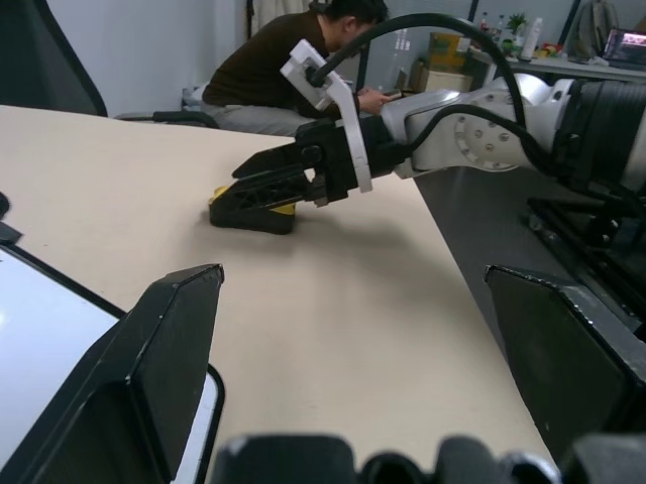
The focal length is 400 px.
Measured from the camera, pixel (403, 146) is 30.5 centimeters away.
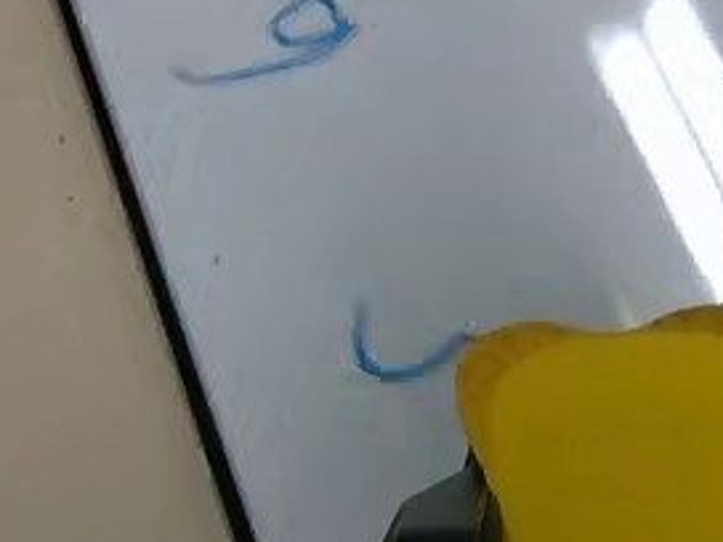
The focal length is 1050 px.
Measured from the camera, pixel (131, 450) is 19.8 centimeters away.
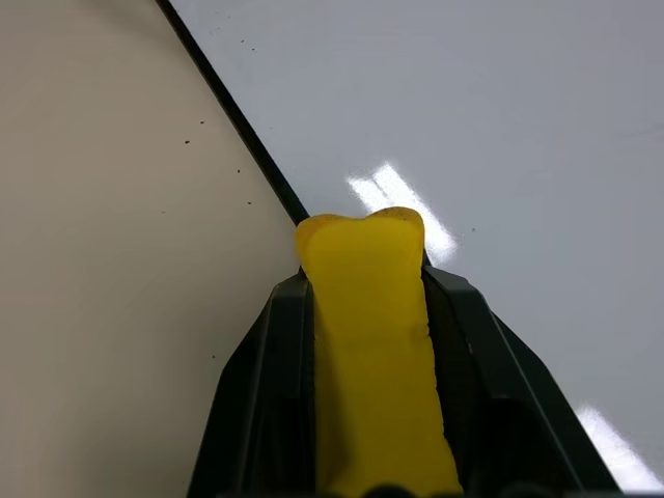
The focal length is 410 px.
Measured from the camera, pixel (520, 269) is 11.4 centimeters away.
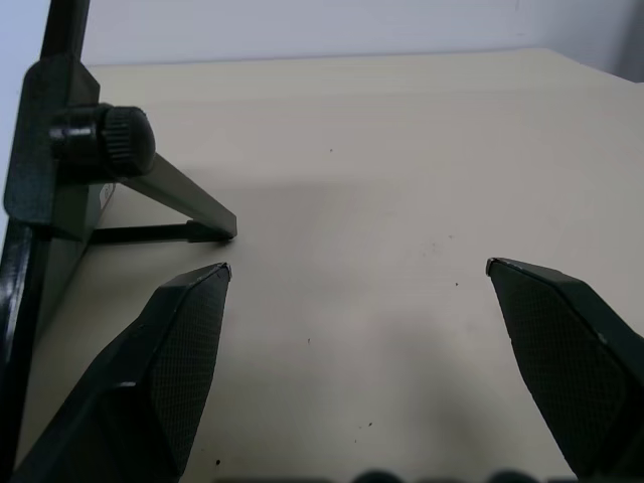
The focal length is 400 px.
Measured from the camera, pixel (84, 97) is 8.5 centimeters away.
